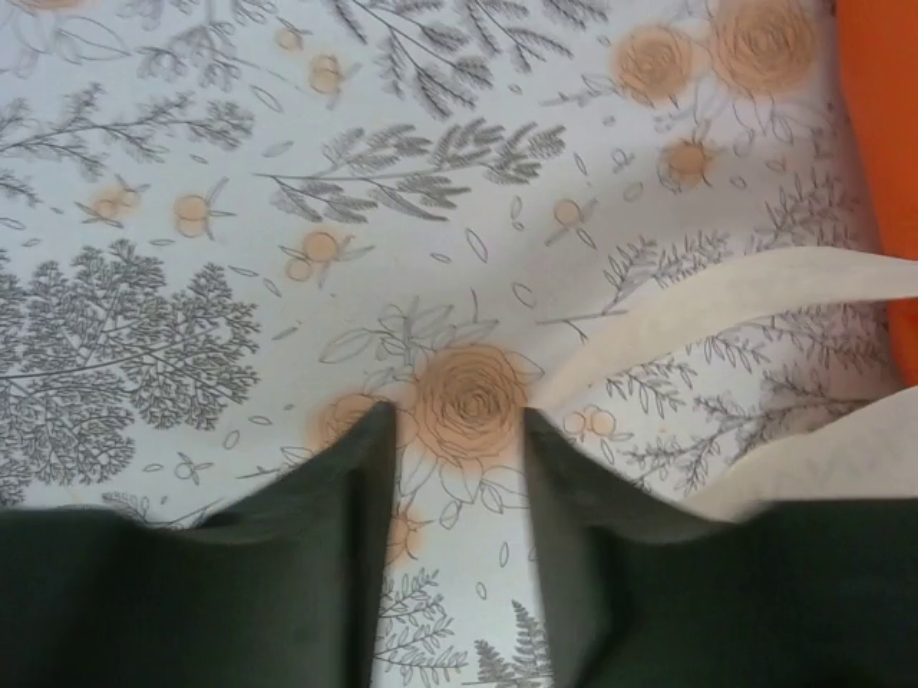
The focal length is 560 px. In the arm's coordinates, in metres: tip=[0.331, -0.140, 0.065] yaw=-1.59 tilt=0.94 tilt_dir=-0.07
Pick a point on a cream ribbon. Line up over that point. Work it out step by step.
Cream ribbon: pixel (858, 455)
Spot straight below the gripper: (449, 407)
Gap right in the image ≈ 0.142 m
Gap up in the image ≈ -0.016 m
Image right, in the arm's axes = (cos(yaw), sin(yaw)) = (cos(-1.59), sin(-1.59)) = (-0.019, -1.000)
Image up, in the arm's axes = (-sin(yaw), cos(yaw)) = (1.000, -0.019)
Move = gap right · image right + gap up · image up = 0.142 · (-0.019, -1.000) + (-0.016) · (1.000, -0.019) = (-0.019, -0.142) m
Target = tip + move = (0.331, -0.140) + (-0.019, -0.142) = (0.312, -0.282) m
Distance to move = √((-0.019)² + (-0.142)²) = 0.143 m
Already lined up (within 0.02 m)? 0.143 ≥ 0.02, so no
